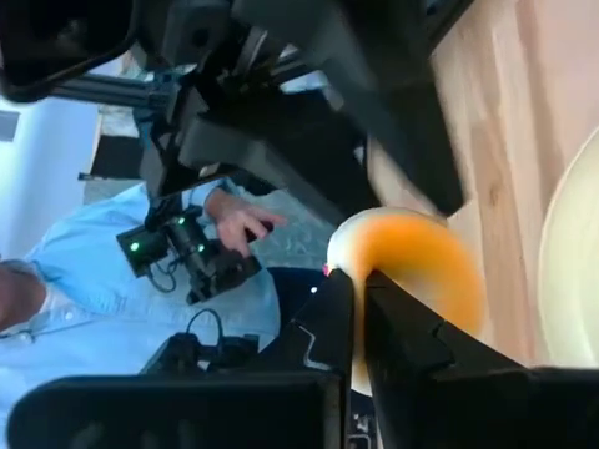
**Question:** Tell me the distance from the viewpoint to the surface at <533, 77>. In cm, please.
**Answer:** 27.8

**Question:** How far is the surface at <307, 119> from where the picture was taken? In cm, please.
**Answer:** 14.7

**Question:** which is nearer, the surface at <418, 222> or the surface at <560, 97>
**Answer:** surface at <418, 222>

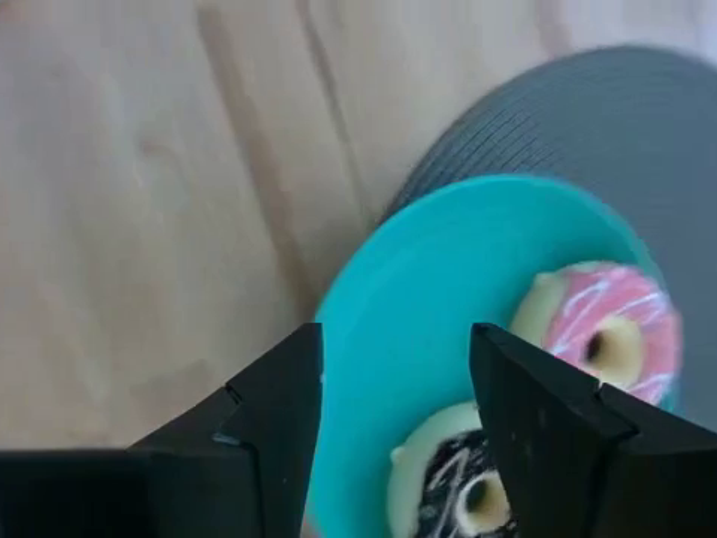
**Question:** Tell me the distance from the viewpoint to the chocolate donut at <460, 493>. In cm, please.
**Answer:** 19.4

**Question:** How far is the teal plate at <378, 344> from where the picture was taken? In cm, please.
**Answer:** 22.1

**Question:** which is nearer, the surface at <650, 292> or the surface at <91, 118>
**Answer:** surface at <91, 118>

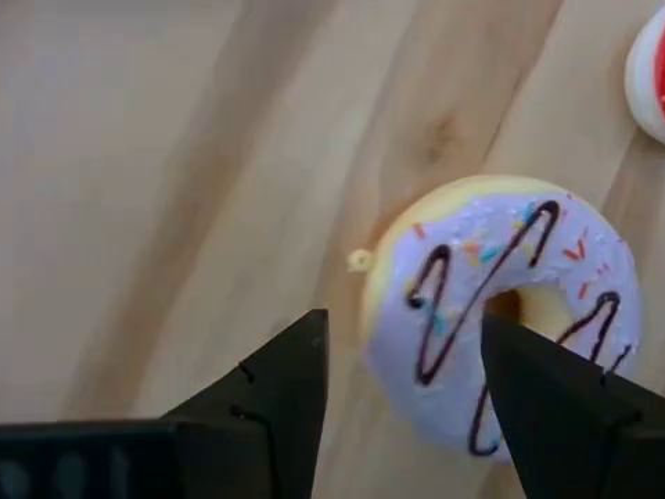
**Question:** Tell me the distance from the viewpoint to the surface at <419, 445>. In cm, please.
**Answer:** 15.3

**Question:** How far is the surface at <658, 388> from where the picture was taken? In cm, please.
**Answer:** 16.8

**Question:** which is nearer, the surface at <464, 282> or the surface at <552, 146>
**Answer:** surface at <464, 282>

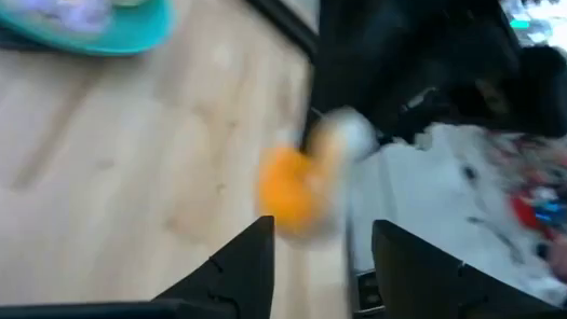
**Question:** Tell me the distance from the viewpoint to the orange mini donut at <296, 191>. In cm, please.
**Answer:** 13.5

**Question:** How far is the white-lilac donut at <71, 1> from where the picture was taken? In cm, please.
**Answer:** 27.0

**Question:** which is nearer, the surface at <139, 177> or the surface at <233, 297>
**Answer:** surface at <233, 297>

